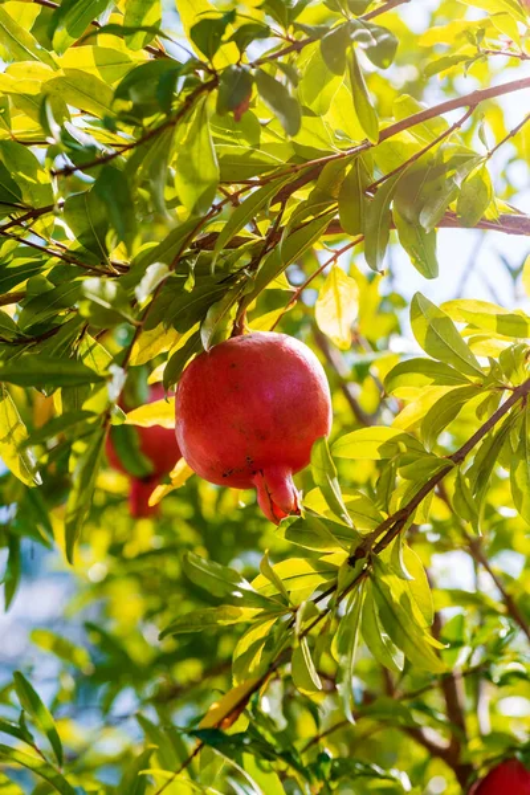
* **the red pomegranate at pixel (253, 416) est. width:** 9 cm
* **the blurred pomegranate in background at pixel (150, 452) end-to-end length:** 11 cm
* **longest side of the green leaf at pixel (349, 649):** 7 cm
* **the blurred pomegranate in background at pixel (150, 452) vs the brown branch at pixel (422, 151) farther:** the blurred pomegranate in background
